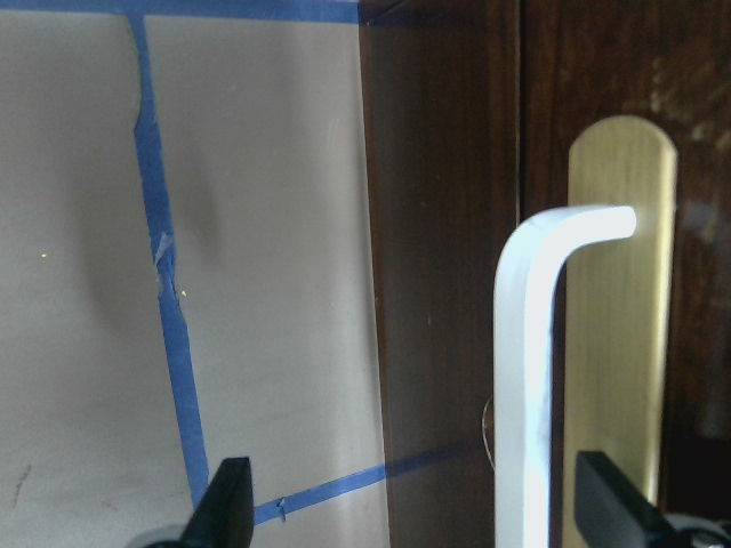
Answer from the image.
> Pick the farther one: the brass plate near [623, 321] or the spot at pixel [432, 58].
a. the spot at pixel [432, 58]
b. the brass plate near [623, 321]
a. the spot at pixel [432, 58]
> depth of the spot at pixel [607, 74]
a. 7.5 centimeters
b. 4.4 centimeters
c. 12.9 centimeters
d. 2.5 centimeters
c. 12.9 centimeters
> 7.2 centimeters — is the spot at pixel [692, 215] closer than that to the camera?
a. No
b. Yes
a. No
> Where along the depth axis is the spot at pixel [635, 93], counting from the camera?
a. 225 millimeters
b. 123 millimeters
b. 123 millimeters
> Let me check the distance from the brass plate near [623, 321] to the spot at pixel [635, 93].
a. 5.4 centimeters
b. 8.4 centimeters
a. 5.4 centimeters
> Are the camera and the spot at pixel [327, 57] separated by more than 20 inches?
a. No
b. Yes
a. No
